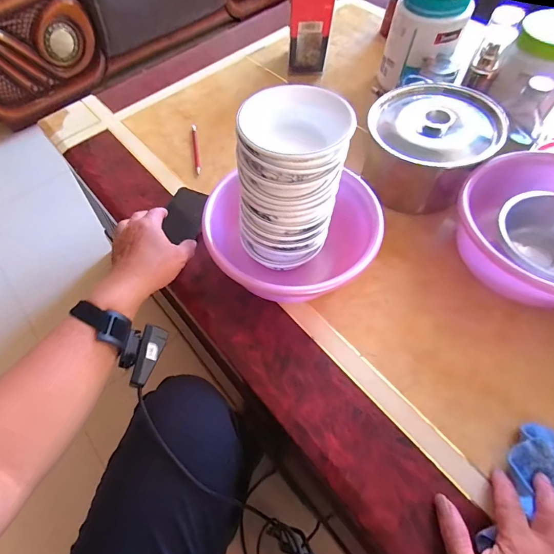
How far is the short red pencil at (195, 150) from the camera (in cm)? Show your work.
Edge pixels: (193, 124), (198, 176)
Physical size parallel to the image plane ≈ 9.7 cm
Size in the image = √((198 - 193)² + (176 - 124)²) = 52 px
Focal length ≈ 370 px
Depth = focal length · physical size / size in the image = 370 · 9.7 / 52 = 69.0 cm
